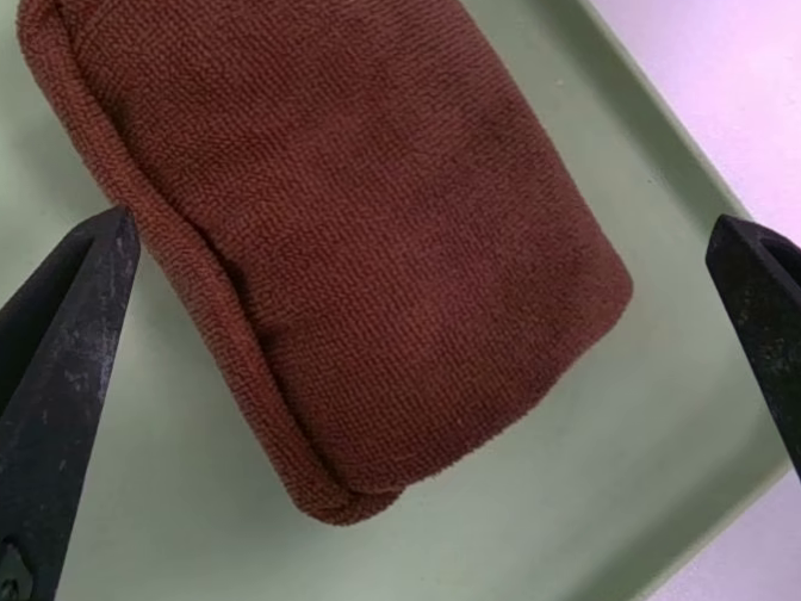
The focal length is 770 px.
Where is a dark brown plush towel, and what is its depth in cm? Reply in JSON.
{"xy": [275, 82], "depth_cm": 13.3}
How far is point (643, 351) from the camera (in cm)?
20.3
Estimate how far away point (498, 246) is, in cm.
14.5
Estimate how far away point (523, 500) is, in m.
0.20
